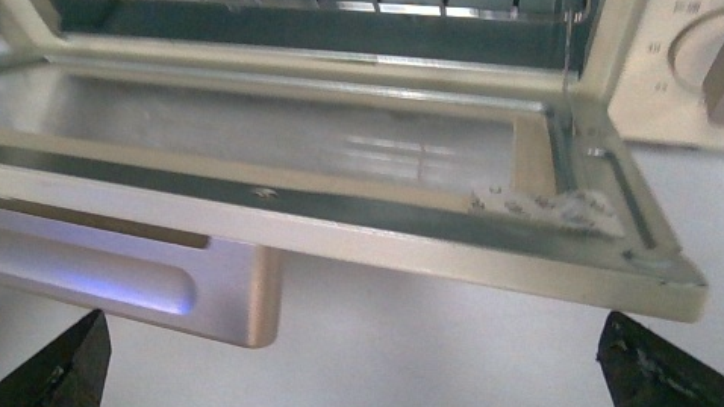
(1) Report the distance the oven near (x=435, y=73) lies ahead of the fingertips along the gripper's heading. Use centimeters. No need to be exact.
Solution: 16
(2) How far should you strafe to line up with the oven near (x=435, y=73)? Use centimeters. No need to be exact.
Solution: right by 5
